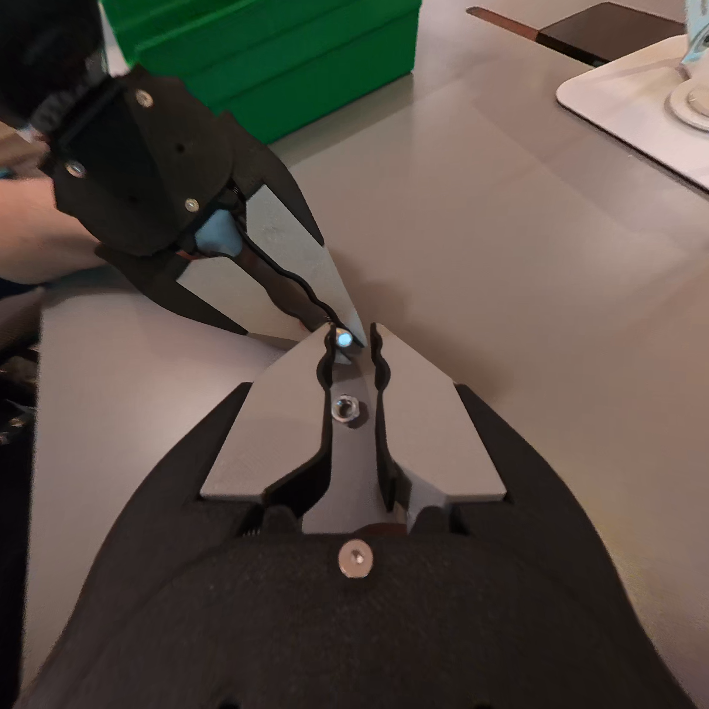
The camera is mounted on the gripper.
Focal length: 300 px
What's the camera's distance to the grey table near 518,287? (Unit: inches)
8.0 in.

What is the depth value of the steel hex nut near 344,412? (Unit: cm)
18.3 cm.

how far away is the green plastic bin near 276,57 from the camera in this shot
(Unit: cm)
26.9 cm.

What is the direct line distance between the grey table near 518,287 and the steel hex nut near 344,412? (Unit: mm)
144 mm.

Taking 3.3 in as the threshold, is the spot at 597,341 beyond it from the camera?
Yes.

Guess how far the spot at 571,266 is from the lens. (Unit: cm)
20.4 cm.

